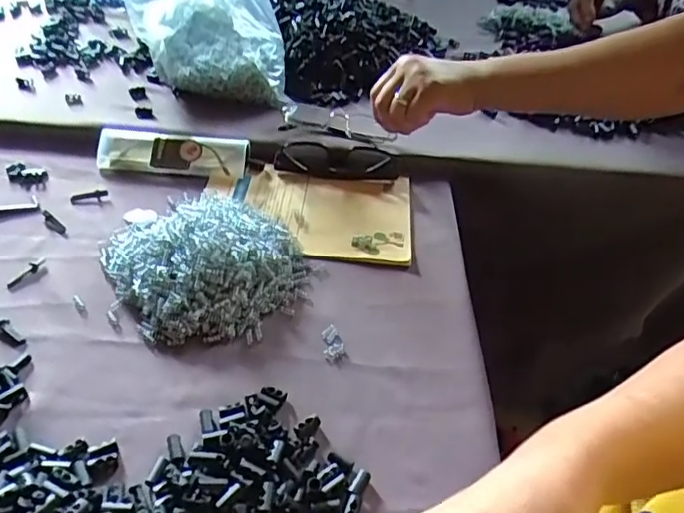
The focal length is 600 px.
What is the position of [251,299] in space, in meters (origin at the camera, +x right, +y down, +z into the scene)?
(-0.074, 0.036, 0.495)

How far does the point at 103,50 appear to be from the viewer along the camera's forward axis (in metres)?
0.794

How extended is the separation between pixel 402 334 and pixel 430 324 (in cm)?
2.8

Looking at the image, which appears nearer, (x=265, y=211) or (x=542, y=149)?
(x=265, y=211)

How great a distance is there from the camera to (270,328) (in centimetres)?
48.8

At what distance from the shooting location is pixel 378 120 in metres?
0.647

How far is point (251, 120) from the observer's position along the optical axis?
71.2cm

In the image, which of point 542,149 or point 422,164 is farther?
point 542,149

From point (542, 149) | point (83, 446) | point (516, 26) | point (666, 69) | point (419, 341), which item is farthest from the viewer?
point (516, 26)

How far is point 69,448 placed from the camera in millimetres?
394

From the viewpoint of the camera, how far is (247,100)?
708 mm

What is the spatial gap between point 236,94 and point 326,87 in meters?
0.118

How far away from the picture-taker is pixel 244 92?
2.320 feet

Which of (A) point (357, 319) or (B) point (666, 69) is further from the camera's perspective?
(B) point (666, 69)

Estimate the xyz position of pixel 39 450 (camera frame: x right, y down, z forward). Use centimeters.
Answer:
(-19.7, 12.7, 39.3)

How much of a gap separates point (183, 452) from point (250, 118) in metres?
0.433

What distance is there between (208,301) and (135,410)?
3.86 inches

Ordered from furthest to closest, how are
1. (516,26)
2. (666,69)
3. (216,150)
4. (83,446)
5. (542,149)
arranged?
(516,26) → (542,149) → (216,150) → (666,69) → (83,446)

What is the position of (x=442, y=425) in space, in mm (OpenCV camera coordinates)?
(72, 121, 433)

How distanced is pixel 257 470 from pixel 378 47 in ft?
1.931

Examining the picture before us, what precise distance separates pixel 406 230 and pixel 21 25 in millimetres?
663

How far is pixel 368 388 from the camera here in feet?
1.480

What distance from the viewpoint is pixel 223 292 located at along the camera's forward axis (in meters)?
0.484
